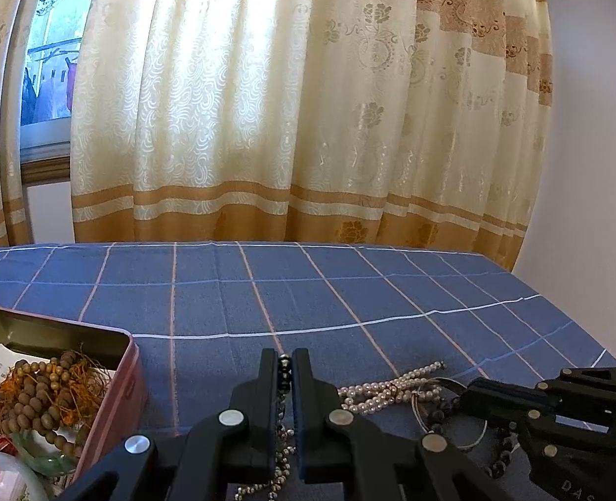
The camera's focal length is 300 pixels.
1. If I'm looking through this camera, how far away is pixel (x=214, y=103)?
About 23.8 in from the camera.
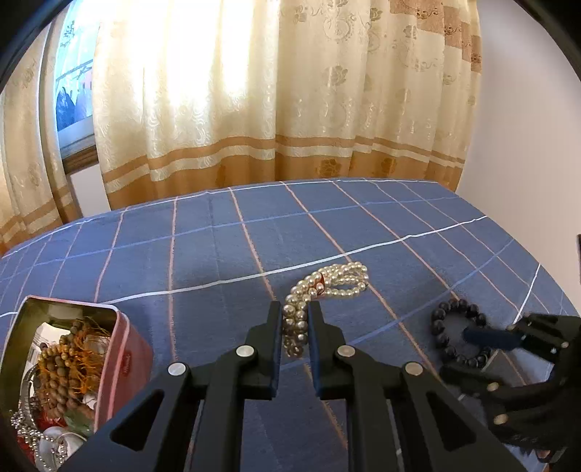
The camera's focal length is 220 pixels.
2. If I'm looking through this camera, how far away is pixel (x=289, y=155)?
About 27.1 in from the camera.
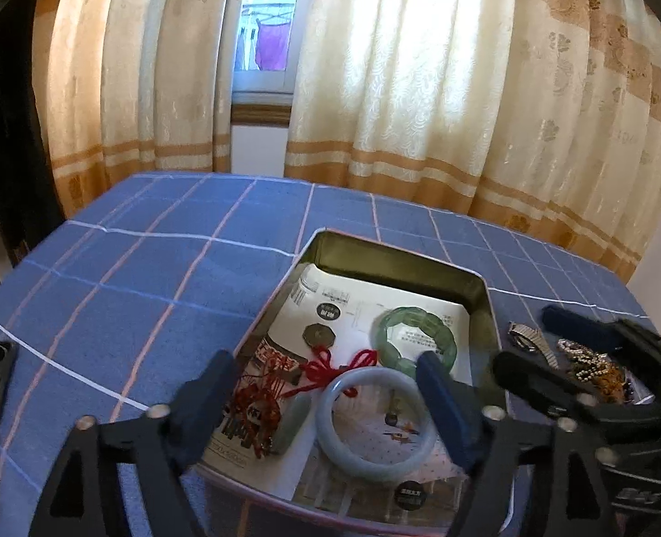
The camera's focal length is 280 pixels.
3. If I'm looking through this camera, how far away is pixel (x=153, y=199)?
About 13.3 in from the camera.
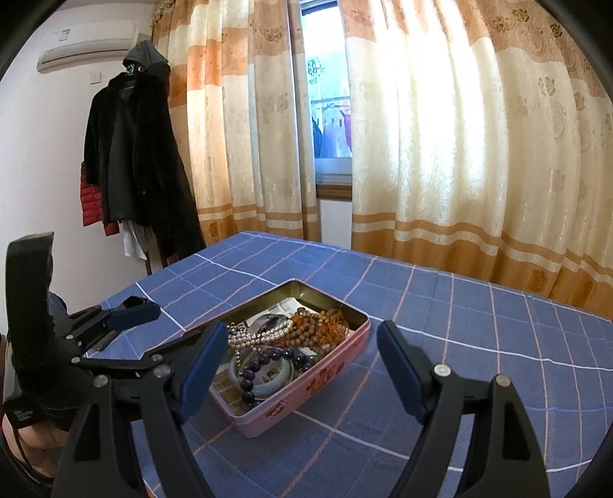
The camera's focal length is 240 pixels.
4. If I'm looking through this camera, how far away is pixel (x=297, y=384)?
About 8.0 in from the camera.
